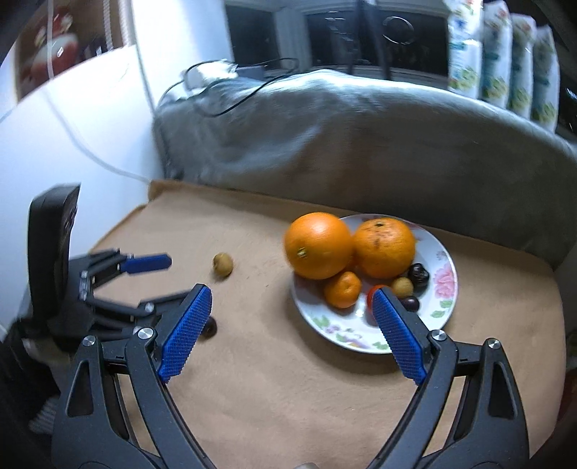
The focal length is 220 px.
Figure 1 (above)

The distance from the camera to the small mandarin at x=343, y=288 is 7.9 inches.
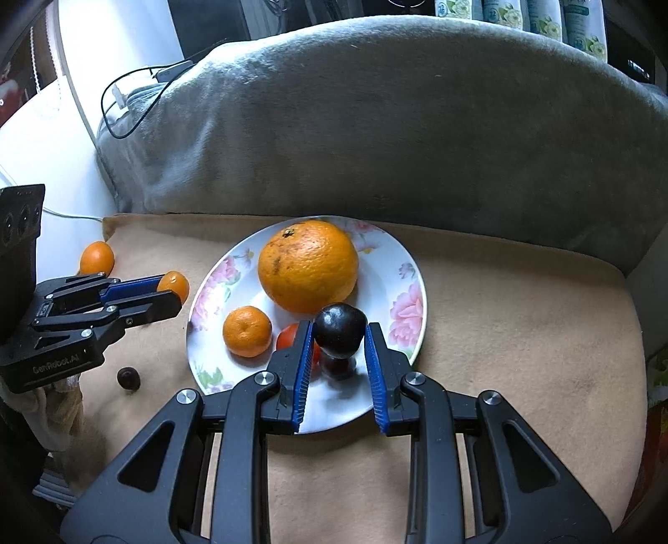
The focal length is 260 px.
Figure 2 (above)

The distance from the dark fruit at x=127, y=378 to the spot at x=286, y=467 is 6.7 inches.
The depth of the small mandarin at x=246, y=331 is 6.4 inches.
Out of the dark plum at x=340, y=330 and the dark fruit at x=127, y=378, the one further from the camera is the dark fruit.
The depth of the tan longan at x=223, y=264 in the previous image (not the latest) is 10.3 inches.
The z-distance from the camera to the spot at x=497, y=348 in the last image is 5.7 inches.
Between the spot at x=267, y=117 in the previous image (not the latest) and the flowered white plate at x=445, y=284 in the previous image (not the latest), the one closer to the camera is the flowered white plate at x=445, y=284 in the previous image (not the latest).
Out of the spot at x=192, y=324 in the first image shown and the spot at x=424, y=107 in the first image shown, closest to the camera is the spot at x=192, y=324 in the first image shown.
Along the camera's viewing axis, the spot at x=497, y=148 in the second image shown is 5.4 inches out.
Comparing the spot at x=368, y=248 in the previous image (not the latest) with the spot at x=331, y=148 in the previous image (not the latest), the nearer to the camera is the spot at x=368, y=248 in the previous image (not the latest).
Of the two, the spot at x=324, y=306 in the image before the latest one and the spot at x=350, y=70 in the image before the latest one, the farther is the spot at x=350, y=70 in the image before the latest one.
